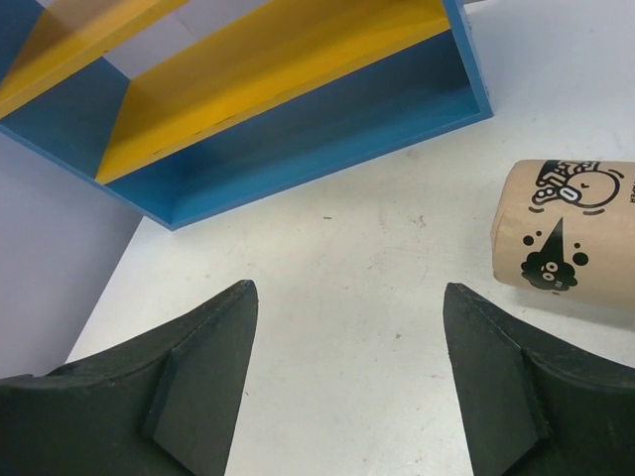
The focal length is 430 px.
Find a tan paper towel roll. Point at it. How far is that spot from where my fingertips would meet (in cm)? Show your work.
Where the fingertips would meet: at (349, 290), depth ≈ 14.9 cm
Tan paper towel roll: at (587, 223), depth ≈ 28.9 cm
Ahead = object depth - fingertip depth = 28.9 - 14.9 = 14.0 cm
Right of the fingertips ≈ 15.8 cm
Down from the fingertips ≈ -2.8 cm
Straight-line distance = sqrt(ahead^2 + right^2 + down^2) = sqrt(14.0^2 + 15.8^2 + (-2.8)^2) = 21.3 cm
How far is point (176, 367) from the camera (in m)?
0.082
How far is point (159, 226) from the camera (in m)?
0.708
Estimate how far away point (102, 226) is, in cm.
73.1
